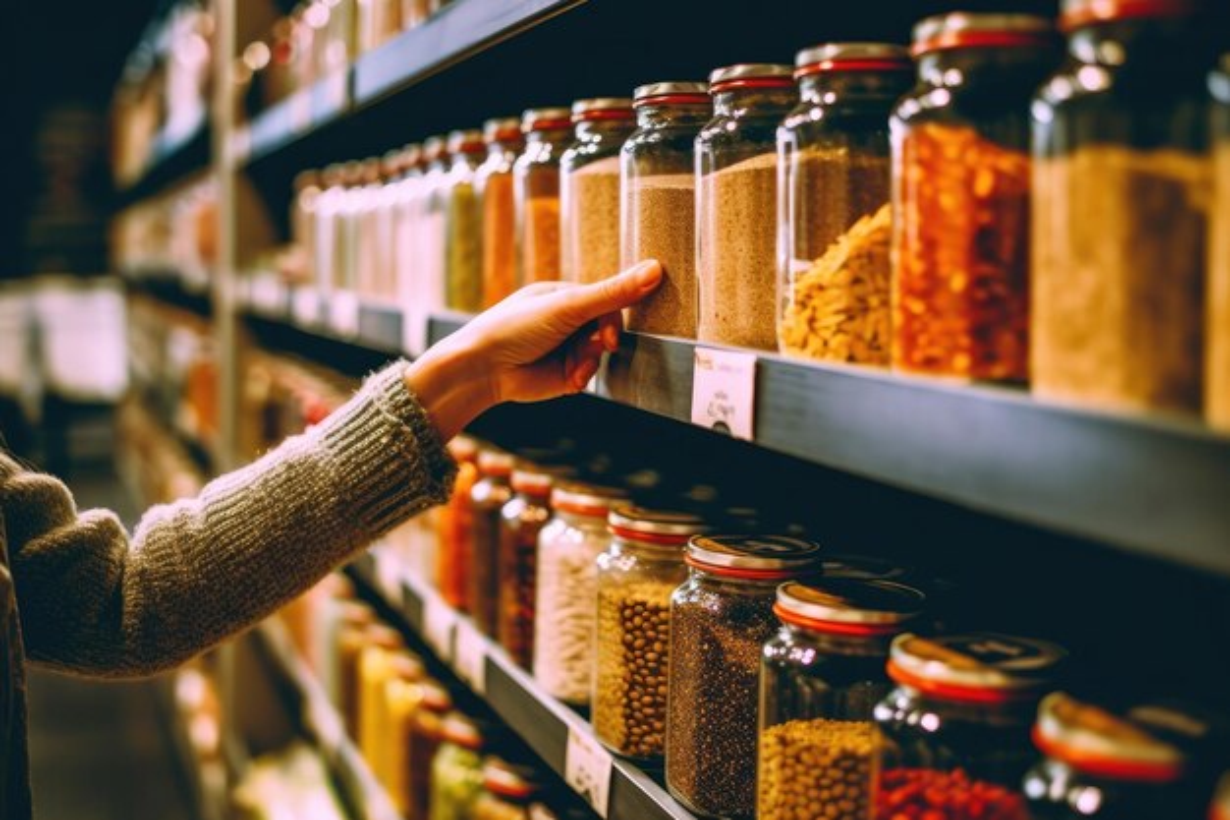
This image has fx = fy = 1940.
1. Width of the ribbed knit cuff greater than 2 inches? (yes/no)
yes
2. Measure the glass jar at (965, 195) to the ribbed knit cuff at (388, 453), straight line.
around 24.9 inches
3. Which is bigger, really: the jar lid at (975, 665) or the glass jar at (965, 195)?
the glass jar
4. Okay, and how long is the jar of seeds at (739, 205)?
around 6.7 inches
